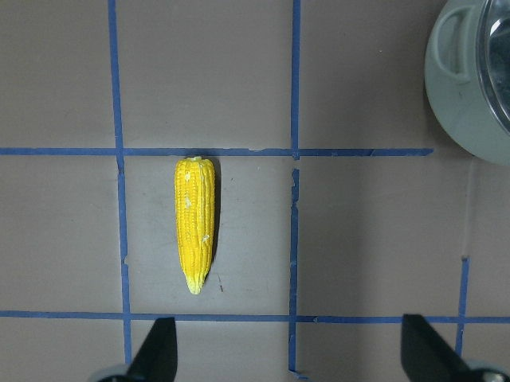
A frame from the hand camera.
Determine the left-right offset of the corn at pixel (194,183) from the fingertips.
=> Left: 9 cm
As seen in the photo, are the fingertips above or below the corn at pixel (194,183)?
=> Below
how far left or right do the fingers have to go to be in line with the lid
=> Right: 22 cm
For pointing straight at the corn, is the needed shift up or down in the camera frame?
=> Up
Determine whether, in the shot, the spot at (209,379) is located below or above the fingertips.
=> Below
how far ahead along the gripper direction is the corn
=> 30 cm
